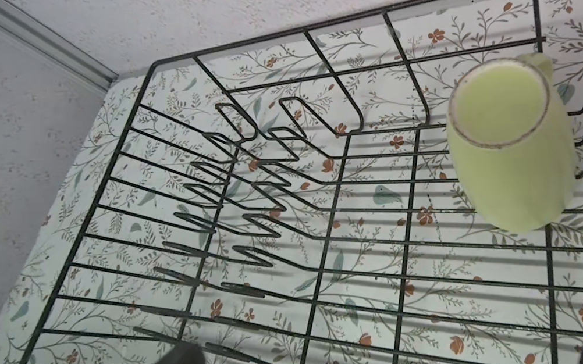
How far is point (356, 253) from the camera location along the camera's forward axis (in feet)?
1.194

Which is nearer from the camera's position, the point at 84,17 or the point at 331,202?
the point at 331,202

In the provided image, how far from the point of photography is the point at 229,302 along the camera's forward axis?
0.437 meters

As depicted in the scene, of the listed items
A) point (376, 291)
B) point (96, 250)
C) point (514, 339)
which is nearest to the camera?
point (514, 339)

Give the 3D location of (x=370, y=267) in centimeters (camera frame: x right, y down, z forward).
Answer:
(7.3, 7.2, 35.0)

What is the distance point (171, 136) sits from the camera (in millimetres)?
619

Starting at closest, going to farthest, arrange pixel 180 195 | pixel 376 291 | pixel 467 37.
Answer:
pixel 376 291
pixel 467 37
pixel 180 195

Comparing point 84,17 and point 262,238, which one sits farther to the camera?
point 84,17

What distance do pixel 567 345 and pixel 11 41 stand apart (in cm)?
86.8

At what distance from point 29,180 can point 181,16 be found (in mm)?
367

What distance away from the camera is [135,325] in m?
0.507

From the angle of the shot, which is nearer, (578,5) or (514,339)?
(514,339)

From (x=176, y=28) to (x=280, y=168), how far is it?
329mm

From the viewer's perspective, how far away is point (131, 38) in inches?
28.31

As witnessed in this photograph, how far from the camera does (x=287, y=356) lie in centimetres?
37.2

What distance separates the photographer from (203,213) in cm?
51.5

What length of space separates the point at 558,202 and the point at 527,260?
0.060m

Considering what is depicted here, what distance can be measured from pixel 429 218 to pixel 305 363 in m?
0.157

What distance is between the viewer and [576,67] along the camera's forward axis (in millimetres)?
291

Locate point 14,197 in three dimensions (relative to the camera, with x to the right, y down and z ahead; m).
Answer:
(-0.417, 0.017, 0.759)

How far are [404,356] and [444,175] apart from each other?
0.145 metres

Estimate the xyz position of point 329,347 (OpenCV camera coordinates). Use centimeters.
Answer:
(3.6, 13.1, 35.0)

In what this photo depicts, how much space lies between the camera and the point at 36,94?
2.564ft
